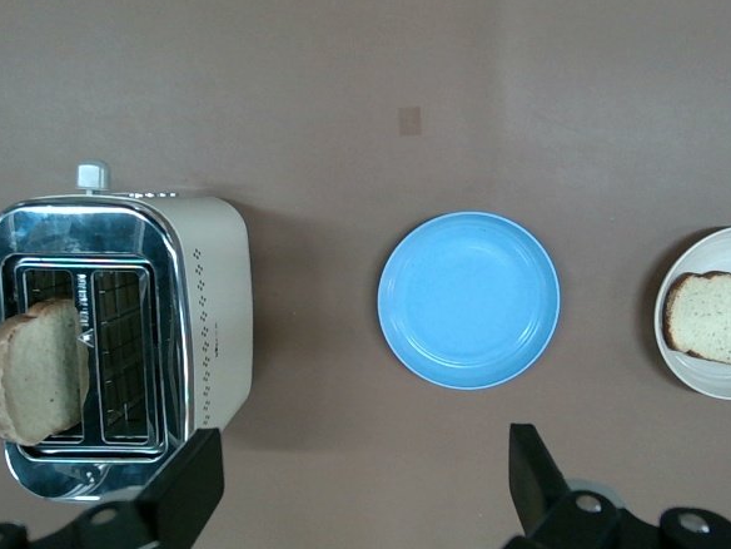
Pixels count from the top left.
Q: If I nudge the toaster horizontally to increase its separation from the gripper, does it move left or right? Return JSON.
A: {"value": "left"}
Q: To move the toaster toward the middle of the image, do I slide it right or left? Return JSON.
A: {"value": "right"}
